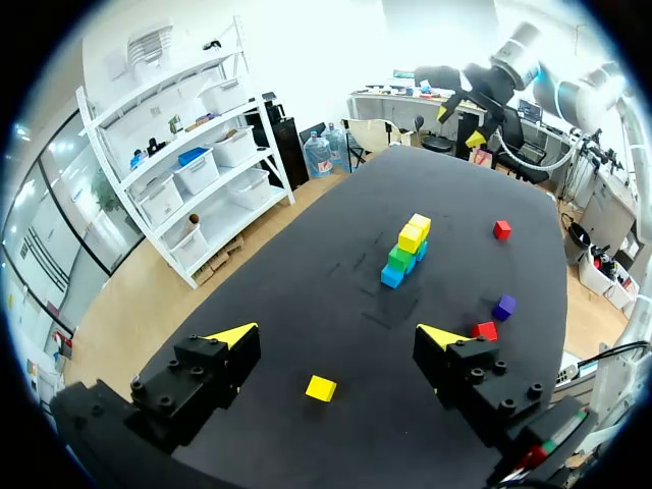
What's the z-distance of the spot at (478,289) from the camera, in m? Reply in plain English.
The distance between the lens and the spot at (478,289) is 0.321 meters.
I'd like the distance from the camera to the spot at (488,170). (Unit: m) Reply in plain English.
The distance between the lens and the spot at (488,170) is 0.579 meters.
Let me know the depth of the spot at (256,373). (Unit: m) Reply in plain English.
From the viewpoint of this photo, the spot at (256,373) is 0.286 meters away.
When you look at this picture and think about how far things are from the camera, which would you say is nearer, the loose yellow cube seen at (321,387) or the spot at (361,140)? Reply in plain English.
In the depth comparison of the loose yellow cube seen at (321,387) and the spot at (361,140), the closer one is the loose yellow cube seen at (321,387).
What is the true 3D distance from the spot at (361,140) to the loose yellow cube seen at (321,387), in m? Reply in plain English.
The 3D distance between the spot at (361,140) and the loose yellow cube seen at (321,387) comes to 1.751 meters.
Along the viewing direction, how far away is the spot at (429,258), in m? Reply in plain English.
From the lens, the spot at (429,258) is about 0.389 meters away.
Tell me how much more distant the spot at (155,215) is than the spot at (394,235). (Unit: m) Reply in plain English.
In this image, the spot at (155,215) is behind the spot at (394,235) by roughly 0.531 meters.
